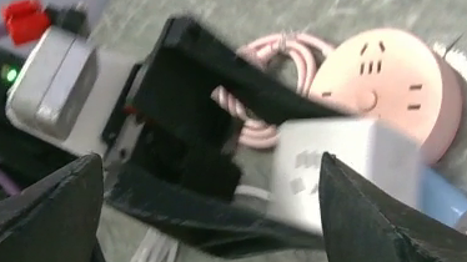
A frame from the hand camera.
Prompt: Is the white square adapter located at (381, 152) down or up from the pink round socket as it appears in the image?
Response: Down.

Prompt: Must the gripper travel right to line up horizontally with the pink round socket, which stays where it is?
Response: Yes.

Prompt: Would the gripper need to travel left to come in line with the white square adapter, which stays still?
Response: No.

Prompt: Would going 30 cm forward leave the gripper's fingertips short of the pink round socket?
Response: No.

